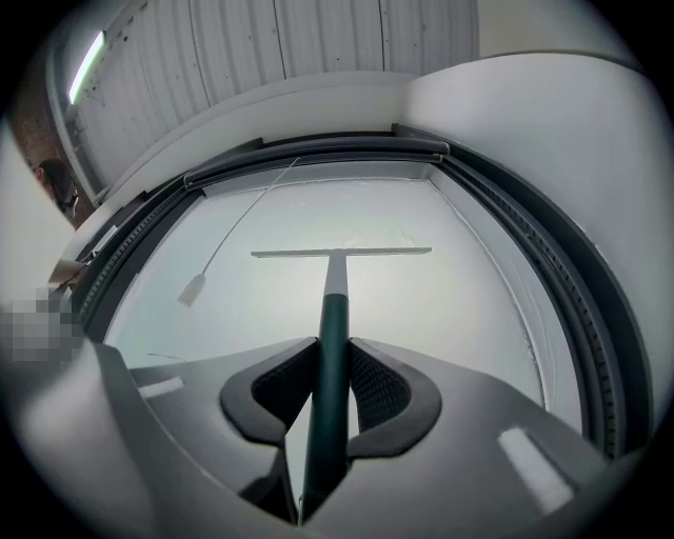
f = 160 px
[request] Please compute the straight-line distance between the spot at (x=355, y=263) and the spot at (x=359, y=152).
(A) 0.297 m
(B) 0.642 m
[reply] A
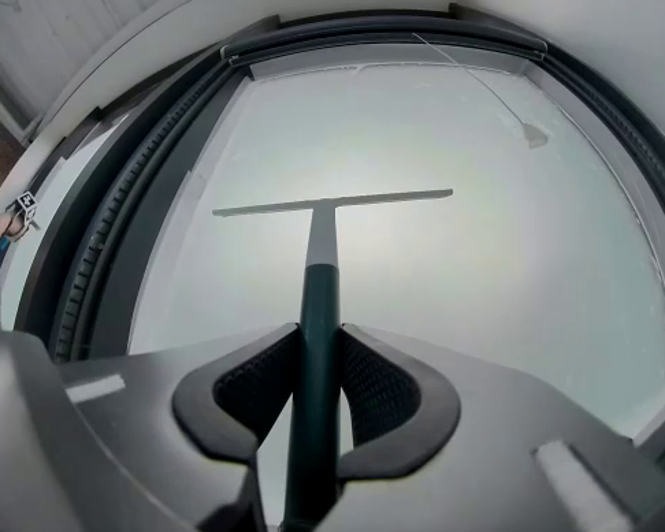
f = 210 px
[request] Please compute the straight-line distance between the spot at (x=360, y=291) and the spot at (x=296, y=222).
(A) 0.061 m
(B) 0.097 m
(C) 0.155 m
(D) 0.038 m
[reply] B
